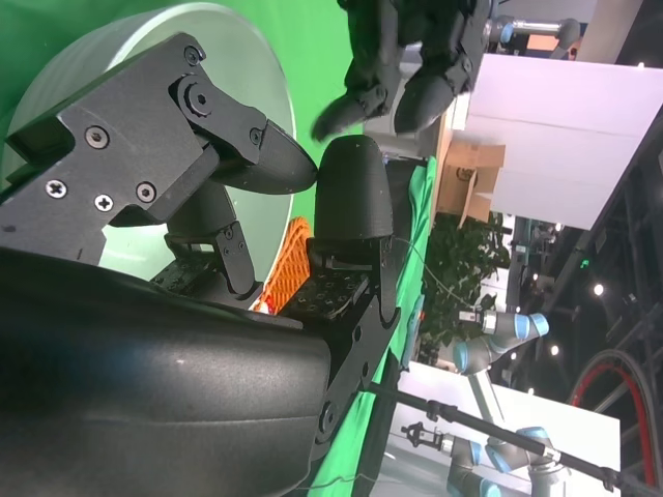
Query: Determine the distance from point 63,112 to point 581,145. Report lengths in m.
Result: 2.67 m
Query: Estimate how far from the lens point 558,420 is. Report lengths in m.
Result: 1.85 m
Query: From the camera, how far is point 63,112 (m)?
Result: 0.09 m
Query: What's the z-distance of point 581,145 from the camera (m)?
Result: 2.26 m
Query: Give the depth of point 618,135 relative to the camera. Report lengths in m.
Result: 2.16 m
Query: Point 260,135 is less than 0.2 m from camera, true?
Result: yep
